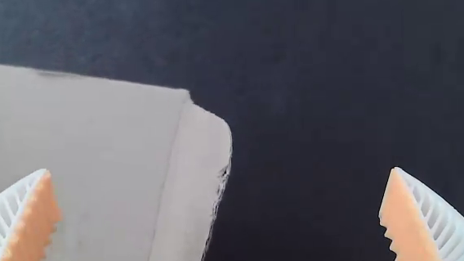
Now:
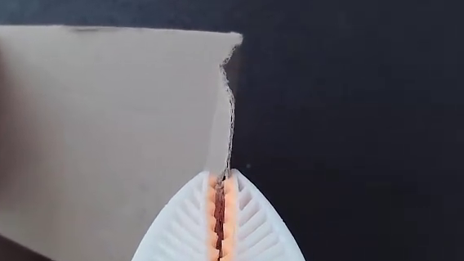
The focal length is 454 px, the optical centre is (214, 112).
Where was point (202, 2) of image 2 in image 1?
[150, 69]
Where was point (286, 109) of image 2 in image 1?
hidden
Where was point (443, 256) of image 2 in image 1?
out of view
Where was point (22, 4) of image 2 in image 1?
out of view
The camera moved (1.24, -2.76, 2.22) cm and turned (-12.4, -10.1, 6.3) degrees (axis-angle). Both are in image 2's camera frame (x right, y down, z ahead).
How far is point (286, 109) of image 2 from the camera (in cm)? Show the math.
Match in image 1: hidden, so can't triangulate
Estimated depth ≈ 28.7 cm
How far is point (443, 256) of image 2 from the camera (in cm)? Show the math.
Match in image 1: out of view, so can't triangulate
Estimated depth ≈ 23.0 cm
